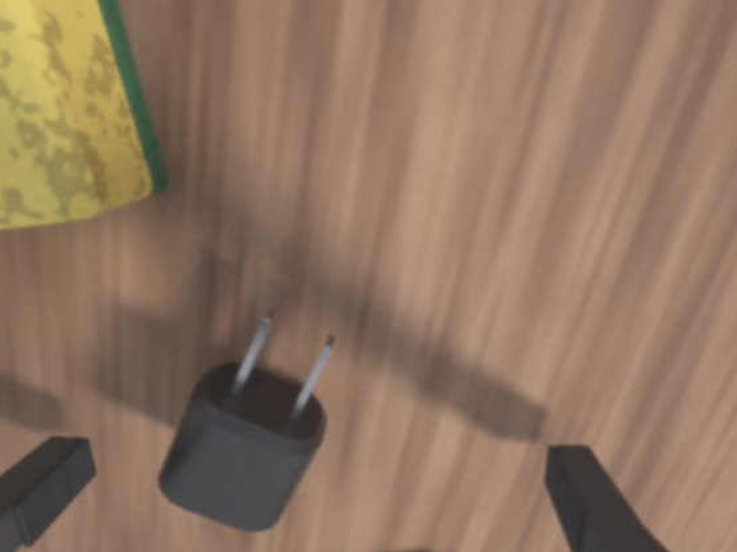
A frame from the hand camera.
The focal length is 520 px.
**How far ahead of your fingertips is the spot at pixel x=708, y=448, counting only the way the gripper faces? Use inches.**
0.3in

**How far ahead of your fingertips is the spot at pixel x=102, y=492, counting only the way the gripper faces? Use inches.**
0.3in

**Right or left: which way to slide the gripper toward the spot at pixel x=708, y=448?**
right

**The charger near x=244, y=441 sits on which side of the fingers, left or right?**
left

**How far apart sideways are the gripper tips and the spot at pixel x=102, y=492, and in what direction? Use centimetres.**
left: 5.8cm

